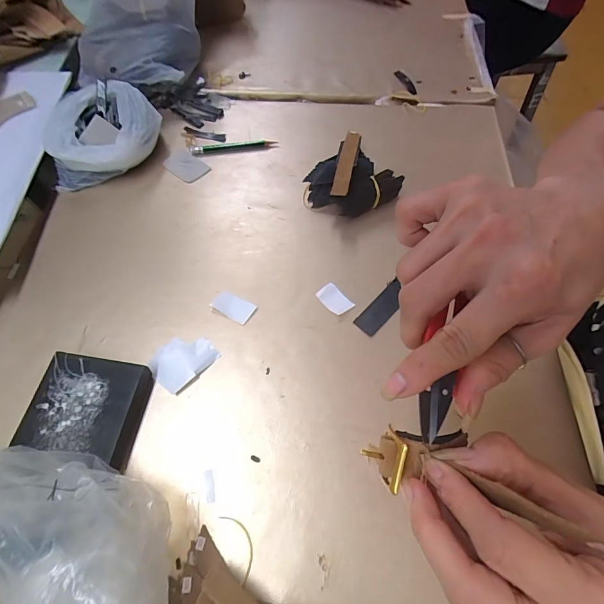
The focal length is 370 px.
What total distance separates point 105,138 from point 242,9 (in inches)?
13.39

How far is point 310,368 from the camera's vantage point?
1.064 feet

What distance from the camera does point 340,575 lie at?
0.840 feet

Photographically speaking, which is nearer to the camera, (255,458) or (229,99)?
(255,458)

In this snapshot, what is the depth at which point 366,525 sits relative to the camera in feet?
0.879

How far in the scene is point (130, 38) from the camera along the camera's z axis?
0.436 m

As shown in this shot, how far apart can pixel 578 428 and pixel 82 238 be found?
1.654 feet

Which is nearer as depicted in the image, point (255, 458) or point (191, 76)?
point (255, 458)

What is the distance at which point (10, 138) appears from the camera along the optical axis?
16.14 inches

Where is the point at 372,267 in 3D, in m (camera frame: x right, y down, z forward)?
(0.071, -0.035, 0.369)

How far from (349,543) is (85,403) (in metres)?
0.228

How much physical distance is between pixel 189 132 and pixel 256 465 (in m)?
0.397

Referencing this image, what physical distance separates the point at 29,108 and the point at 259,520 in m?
0.508

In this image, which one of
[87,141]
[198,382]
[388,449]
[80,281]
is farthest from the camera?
[87,141]

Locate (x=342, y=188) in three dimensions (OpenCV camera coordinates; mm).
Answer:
(41, -114, 367)

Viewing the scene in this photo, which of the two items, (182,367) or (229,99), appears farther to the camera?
(229,99)

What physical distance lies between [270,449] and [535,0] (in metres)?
0.970

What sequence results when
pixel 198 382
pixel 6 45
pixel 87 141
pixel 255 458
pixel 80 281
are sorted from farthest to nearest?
pixel 6 45 > pixel 87 141 > pixel 80 281 > pixel 198 382 > pixel 255 458

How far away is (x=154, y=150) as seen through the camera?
1.453 ft

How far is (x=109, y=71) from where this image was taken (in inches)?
17.39

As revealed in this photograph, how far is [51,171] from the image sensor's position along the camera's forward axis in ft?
1.329

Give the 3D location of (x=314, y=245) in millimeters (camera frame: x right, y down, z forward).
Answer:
(13, -60, 385)

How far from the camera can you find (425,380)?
168 mm
